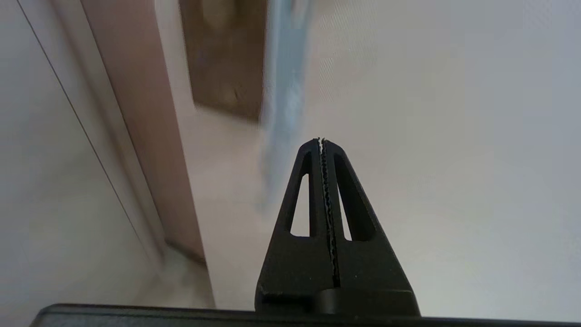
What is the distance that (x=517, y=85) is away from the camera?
17.3 cm

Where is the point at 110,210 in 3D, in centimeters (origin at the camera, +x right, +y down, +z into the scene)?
(-43.6, 11.1, 69.7)

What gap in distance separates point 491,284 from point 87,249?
2.548 feet

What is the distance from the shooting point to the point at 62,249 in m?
0.614

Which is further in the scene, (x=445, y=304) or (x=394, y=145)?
(x=445, y=304)

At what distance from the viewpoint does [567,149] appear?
18.3cm

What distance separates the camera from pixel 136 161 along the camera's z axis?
70.8 cm

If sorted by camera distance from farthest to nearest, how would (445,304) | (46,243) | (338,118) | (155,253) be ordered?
(155,253), (46,243), (445,304), (338,118)

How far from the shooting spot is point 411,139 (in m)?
0.214

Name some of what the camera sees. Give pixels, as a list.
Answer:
- brown lock plate (227, 58)
- sign (284, 91)

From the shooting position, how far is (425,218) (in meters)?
0.254

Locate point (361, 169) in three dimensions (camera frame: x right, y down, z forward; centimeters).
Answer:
(5.9, 0.5, 25.4)

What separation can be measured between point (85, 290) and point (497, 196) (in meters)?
0.871

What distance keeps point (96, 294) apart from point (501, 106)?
92.7cm

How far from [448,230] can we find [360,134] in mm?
115

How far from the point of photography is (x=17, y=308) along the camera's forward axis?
22.39 inches

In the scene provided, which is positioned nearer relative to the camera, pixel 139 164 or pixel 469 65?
pixel 469 65

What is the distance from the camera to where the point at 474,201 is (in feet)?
0.729
